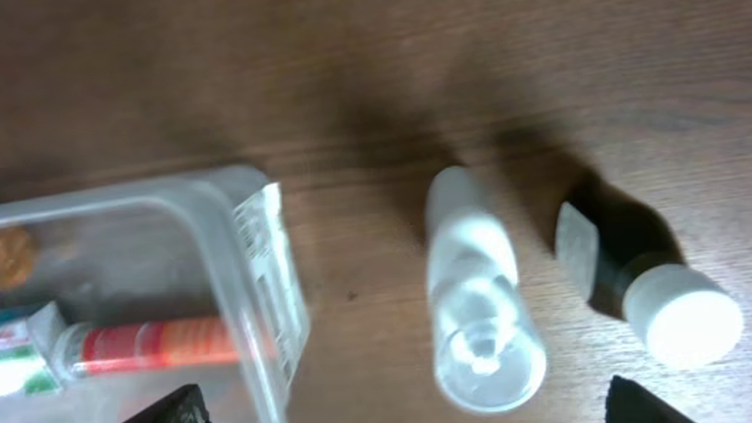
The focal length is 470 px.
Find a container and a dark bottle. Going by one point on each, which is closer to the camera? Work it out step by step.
Container: pixel (165, 248), depth ~ 27.4 cm
Dark bottle: pixel (616, 248), depth ~ 18.0 cm
Comparison: 18.0 < 27.4
Closer to the camera: dark bottle
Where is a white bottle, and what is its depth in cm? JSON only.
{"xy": [489, 350], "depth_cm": 12.6}
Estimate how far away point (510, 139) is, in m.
0.24
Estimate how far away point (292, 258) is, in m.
0.27
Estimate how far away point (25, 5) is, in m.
0.24
